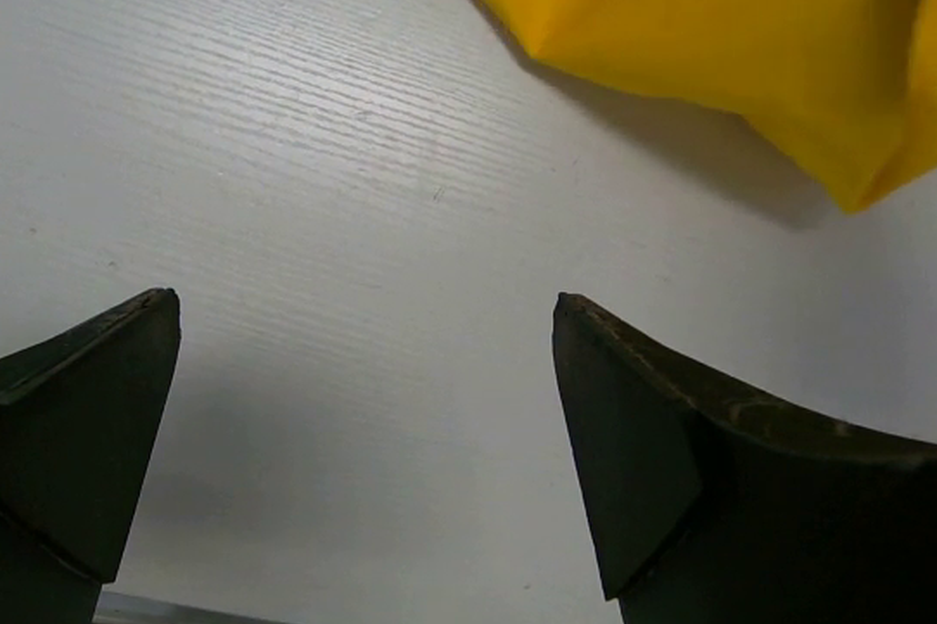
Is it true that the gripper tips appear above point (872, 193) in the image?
nope
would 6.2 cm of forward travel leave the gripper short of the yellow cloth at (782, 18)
yep
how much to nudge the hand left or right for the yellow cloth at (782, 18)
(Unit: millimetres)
160 mm right
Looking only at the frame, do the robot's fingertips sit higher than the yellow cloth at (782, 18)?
nope
